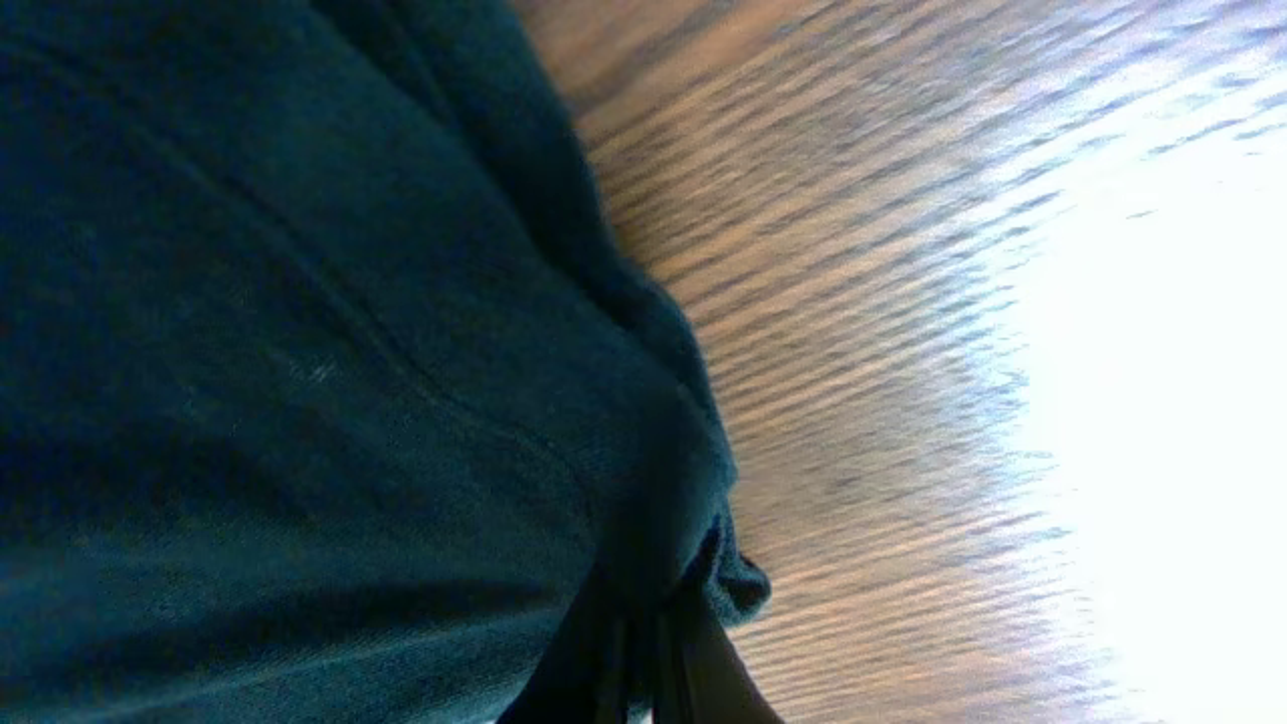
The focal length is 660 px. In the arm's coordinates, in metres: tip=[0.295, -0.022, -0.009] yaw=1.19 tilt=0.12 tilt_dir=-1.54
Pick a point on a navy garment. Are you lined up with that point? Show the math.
Navy garment: pixel (364, 443)
Where the gripper would land: (638, 585)
Offset right in the picture: about -0.038 m
Offset up in the picture: about 0.022 m
Picture right, in the arm's axes = (cos(yaw), sin(yaw)) = (cos(1.19), sin(1.19)) = (0.372, 0.928)
Picture up, in the arm's axes = (-sin(yaw), cos(yaw)) = (-0.928, 0.372)
Move = offset right * picture right + offset up * picture up = -0.038 * (0.372, 0.928) + 0.022 * (-0.928, 0.372) = (-0.035, -0.027) m
New position = tip + move = (0.295, -0.022) + (-0.035, -0.027) = (0.260, -0.049) m
Length of the move = sqrt((-0.035)^2 + (-0.027)^2) = 0.044 m
Lined up (within 0.02 m)? 0.044 >= 0.02, so no
